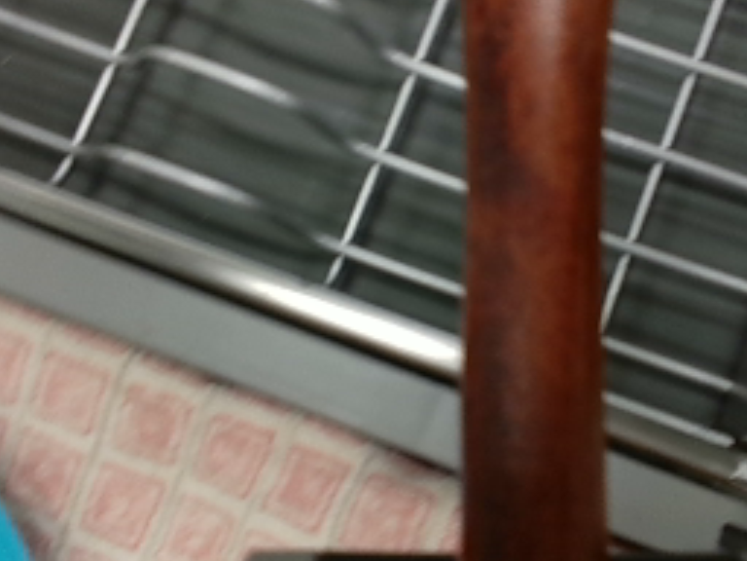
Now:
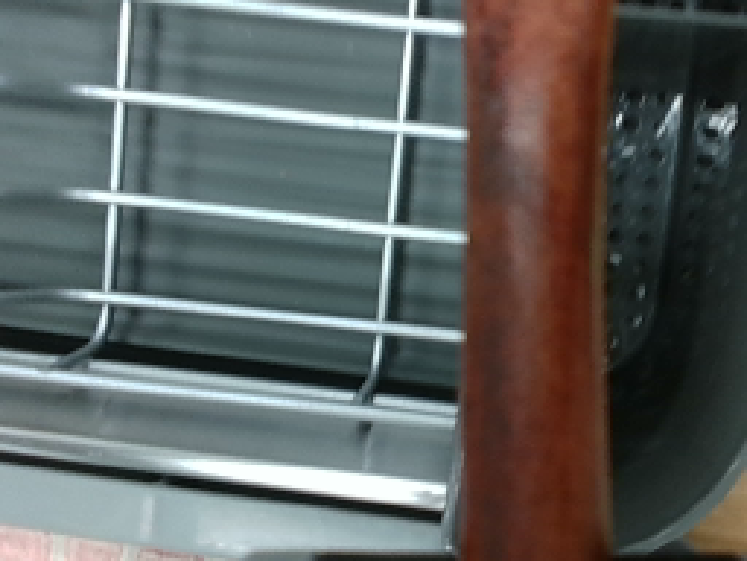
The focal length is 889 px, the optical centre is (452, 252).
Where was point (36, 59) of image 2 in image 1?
[322, 34]
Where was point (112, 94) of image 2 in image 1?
[406, 68]
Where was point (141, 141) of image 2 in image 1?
[400, 125]
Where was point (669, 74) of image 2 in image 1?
out of view
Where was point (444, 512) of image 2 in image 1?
[739, 471]
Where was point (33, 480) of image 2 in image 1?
[328, 349]
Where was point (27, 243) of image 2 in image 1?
[262, 193]
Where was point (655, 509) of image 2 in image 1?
out of view
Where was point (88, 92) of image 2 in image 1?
[386, 60]
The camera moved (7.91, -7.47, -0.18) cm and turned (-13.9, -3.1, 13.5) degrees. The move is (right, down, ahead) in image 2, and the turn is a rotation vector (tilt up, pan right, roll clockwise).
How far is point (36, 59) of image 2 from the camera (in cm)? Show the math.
Same point in image 1: (322, 34)
Lens distortion: small
With the camera's turn undone = (322, 34) rotated by (13.9, 3.1, -13.5) degrees = (283, -174)
Shift in x = 283 - 36 = 247 px
Pixels from centre = 283 - 452 = -169 px
Depth = (focal length * move right - pixels from centre * move ahead) / shift = (889 * 7.91 - (-169) * (-0.18)) / 247 = (7031.99 - 30.42) / 247 = 7001.57 / 247 = 28.3 cm
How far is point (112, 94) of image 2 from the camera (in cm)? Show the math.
Same point in image 1: (406, 68)
Lens distortion: small
With the camera's turn undone = (406, 68) rotated by (13.9, 3.1, -13.5) degrees = (380, -159)
Shift in x = 380 - 112 = 268 px
Pixels from centre = 380 - 452 = -72 px
Depth = (focal length * move right - pixels from centre * move ahead) / shift = (889 * 7.91 - (-72) * (-0.18)) / 268 = (7031.99 - 12.96) / 268 = 7019.03 / 268 = 26.2 cm
